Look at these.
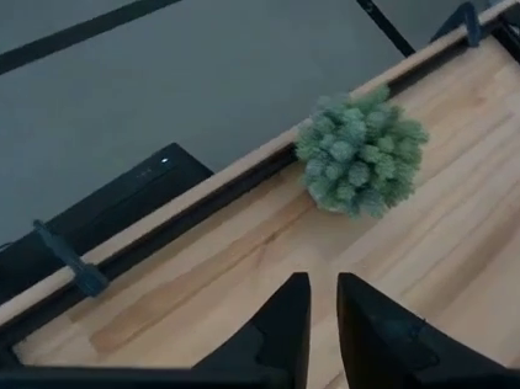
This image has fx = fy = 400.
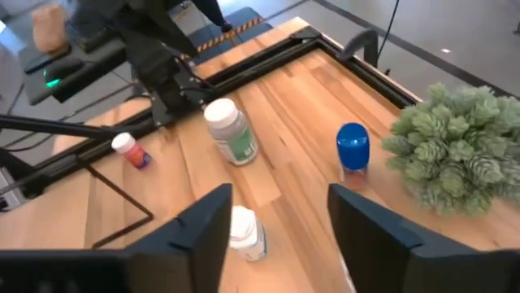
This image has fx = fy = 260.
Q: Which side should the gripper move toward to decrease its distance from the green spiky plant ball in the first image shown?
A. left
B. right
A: B.
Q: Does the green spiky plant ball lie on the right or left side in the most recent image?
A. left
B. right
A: B.
